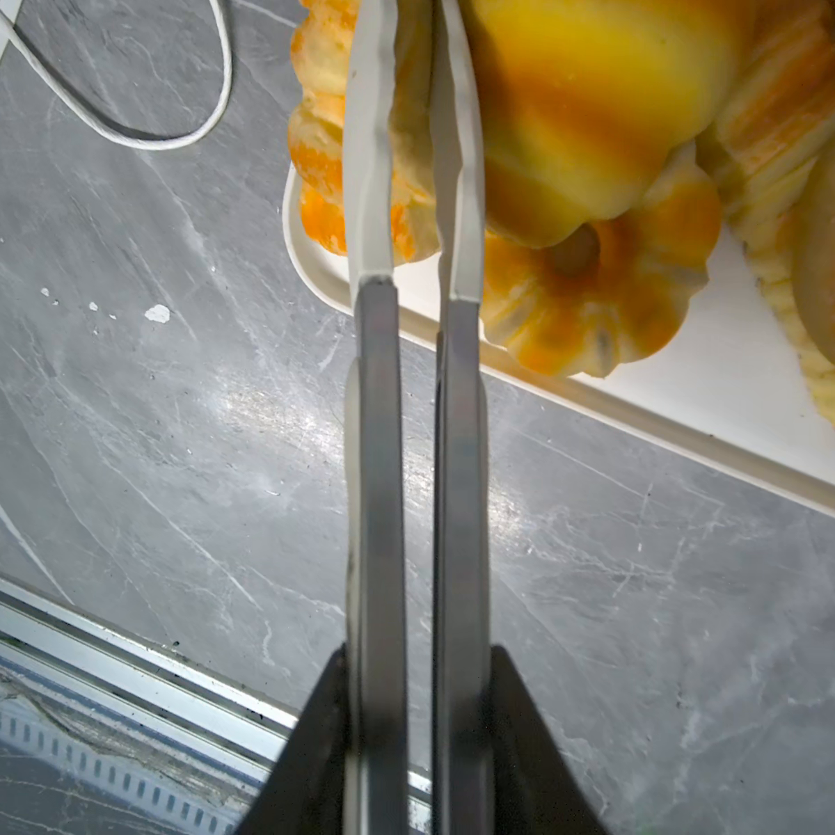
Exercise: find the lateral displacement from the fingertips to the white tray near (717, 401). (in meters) 0.130 meters to the right
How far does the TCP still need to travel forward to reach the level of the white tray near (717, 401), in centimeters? approximately 11.6 centimeters
